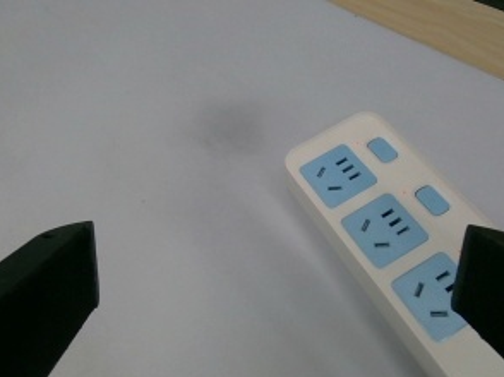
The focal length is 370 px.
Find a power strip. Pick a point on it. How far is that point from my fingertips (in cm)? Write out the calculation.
Where the fingertips would meet: pixel (265, 227), depth: about 11.2 cm
Power strip: pixel (390, 232), depth: about 19.8 cm
Ahead = object depth - fingertip depth = 19.8 - 11.2 = 8.6 cm
Right of the fingertips: about 7.3 cm
Down from the fingertips: about 0.8 cm
Straight-line distance = sqrt(ahead^2 + right^2 + down^2) = sqrt(8.6^2 + 7.3^2 + 0.8^2) = 11.3 cm
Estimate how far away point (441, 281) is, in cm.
18.2
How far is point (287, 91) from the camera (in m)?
0.294
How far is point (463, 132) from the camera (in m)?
0.253
